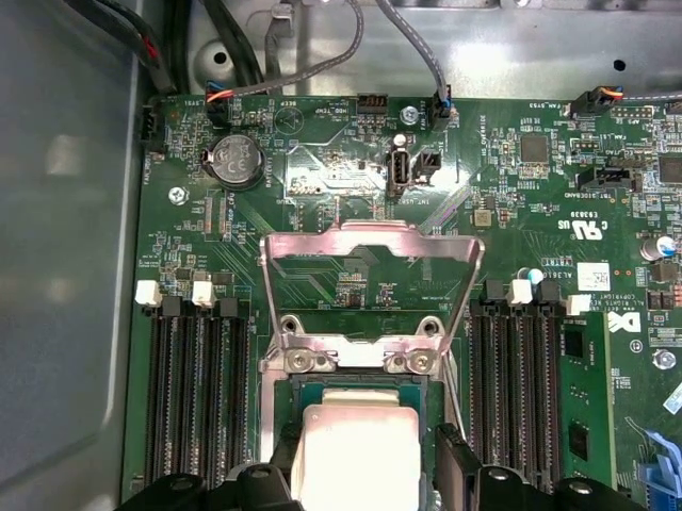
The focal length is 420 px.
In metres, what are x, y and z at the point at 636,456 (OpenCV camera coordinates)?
(0.115, 0.076, 0.162)

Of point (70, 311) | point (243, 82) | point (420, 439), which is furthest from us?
point (243, 82)

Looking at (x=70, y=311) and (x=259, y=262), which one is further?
(x=259, y=262)

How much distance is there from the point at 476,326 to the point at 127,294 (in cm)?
13.8

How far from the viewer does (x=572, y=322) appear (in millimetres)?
153

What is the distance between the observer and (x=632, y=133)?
0.577 feet

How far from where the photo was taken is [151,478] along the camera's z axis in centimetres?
15.8

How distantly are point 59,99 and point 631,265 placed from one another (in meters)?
0.215

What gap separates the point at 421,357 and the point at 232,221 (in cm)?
9.1

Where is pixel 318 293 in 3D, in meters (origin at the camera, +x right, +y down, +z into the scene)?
(-0.009, 0.013, 0.168)

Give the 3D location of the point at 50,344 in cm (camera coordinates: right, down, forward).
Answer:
(-8.6, 2.5, 12.4)

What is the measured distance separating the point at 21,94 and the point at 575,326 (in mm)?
188

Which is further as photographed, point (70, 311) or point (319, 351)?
point (319, 351)

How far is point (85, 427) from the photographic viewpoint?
0.142 m

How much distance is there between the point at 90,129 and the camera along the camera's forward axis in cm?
14.3

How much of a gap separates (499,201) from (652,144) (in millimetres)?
71

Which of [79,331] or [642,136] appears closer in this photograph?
[79,331]

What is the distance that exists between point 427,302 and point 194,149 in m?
0.114

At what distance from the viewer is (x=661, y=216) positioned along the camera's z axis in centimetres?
17.2

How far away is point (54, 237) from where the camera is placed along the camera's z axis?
0.414ft

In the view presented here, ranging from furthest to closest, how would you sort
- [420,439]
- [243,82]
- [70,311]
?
1. [243,82]
2. [420,439]
3. [70,311]

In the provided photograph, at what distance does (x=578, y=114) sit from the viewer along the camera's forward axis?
0.578 feet

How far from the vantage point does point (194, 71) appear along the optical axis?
0.636 ft
